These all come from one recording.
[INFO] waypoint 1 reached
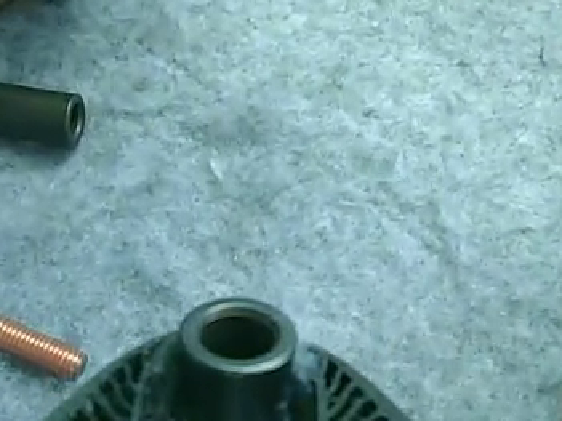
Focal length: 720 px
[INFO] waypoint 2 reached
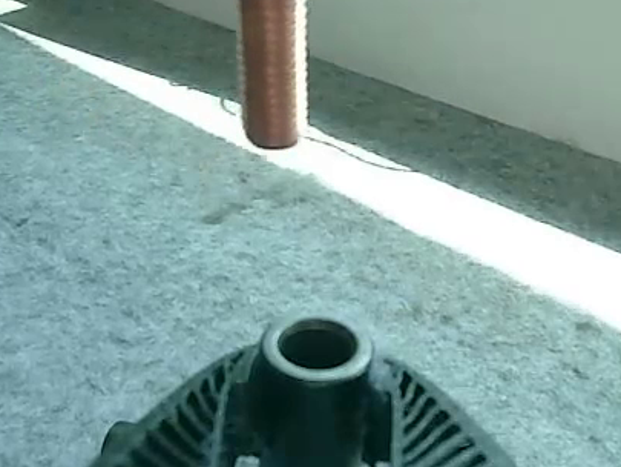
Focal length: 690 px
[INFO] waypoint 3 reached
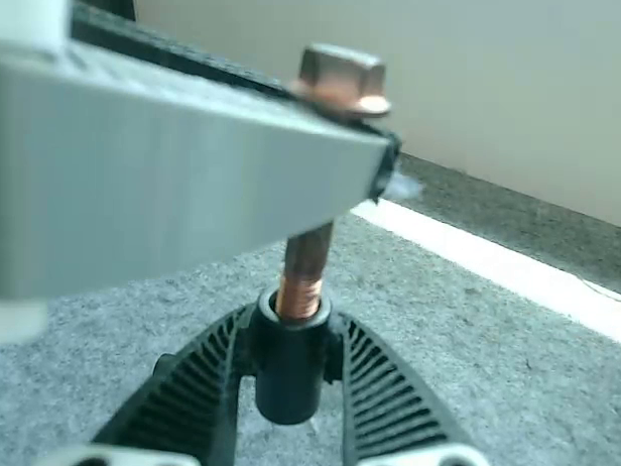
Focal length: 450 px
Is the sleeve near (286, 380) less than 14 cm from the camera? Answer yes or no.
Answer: yes
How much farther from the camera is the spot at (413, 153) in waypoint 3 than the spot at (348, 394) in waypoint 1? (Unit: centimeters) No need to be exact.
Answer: 38
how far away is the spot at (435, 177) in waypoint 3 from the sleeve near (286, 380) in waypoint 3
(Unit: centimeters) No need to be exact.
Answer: 37
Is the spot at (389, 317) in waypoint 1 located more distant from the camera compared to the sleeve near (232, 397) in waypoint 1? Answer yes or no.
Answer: yes
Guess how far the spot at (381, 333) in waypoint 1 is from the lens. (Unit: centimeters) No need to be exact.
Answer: 23
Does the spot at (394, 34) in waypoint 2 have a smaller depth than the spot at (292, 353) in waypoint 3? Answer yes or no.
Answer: no
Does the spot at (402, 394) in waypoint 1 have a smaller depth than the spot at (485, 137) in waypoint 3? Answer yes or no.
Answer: yes
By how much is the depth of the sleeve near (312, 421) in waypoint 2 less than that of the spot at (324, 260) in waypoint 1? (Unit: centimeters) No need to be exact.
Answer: 12
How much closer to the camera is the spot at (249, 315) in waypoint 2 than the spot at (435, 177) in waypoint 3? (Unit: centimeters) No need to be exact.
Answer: 15
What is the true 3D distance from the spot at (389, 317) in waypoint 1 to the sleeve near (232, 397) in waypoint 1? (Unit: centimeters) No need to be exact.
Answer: 13
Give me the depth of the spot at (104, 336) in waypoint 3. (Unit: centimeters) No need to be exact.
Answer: 26
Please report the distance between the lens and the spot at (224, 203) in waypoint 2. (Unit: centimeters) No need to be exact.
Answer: 38
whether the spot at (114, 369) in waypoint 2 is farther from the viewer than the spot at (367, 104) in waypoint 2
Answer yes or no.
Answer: no
